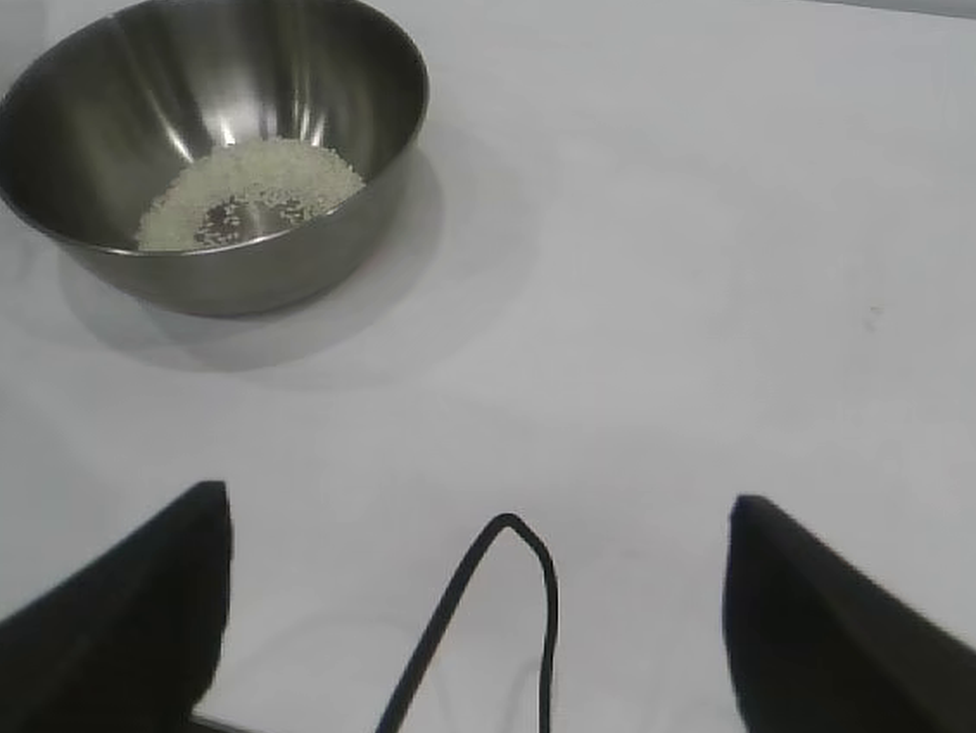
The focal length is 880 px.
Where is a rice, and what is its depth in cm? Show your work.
Position in the image: (289, 178)
Edge pixels: (141, 221), (342, 159)
Apparent size = √((342 - 141)² + (221 - 159)²) = 210 px
Actual size ≈ 11.9 cm
Depth = focal length × actual size / apparent size = 880 × 11.9 / 210 = 49.9 cm
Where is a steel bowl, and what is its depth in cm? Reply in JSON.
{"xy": [182, 75], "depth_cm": 51.5}
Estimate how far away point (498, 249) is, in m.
0.50
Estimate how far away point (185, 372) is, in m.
0.44
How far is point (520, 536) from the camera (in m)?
0.38
